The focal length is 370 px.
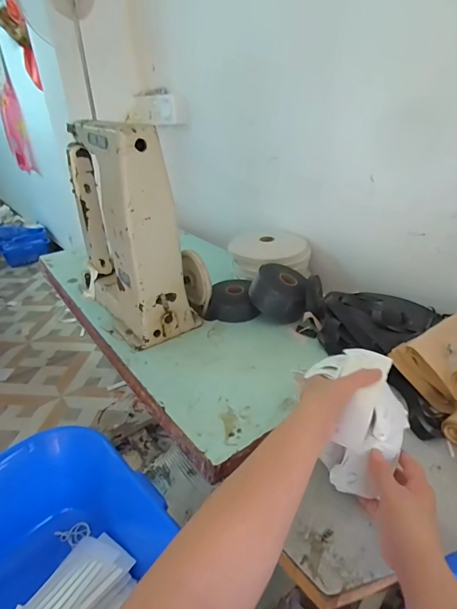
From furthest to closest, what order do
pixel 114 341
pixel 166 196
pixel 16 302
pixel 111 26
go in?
pixel 16 302
pixel 111 26
pixel 114 341
pixel 166 196

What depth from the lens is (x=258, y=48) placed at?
1.206 m

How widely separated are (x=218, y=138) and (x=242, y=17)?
13.49 inches

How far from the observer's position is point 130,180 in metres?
0.614

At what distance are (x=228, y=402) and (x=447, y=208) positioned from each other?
546 mm

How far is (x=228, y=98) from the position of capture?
1.240 metres

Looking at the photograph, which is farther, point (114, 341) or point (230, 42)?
point (230, 42)

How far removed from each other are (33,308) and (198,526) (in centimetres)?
237.6

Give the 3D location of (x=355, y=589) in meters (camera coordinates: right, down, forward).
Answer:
(0.133, 0.300, 0.376)

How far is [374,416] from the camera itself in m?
0.434

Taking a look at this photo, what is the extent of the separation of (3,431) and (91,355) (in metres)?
0.505

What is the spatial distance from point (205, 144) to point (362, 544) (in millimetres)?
1229

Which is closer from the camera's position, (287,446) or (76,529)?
(287,446)

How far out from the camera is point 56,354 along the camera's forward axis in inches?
74.91

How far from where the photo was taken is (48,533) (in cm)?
68.7

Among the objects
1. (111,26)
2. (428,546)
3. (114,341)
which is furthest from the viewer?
(111,26)

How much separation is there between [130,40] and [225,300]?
95.1 cm

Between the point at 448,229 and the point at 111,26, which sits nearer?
the point at 448,229

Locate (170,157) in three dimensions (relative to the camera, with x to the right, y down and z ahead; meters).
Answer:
(-0.196, -0.494, 1.258)

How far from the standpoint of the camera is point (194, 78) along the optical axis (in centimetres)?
120.4

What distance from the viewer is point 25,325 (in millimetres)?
2208

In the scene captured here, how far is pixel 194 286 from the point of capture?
0.830m

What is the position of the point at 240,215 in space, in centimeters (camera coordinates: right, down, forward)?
(4.5, -34.0, 141.7)
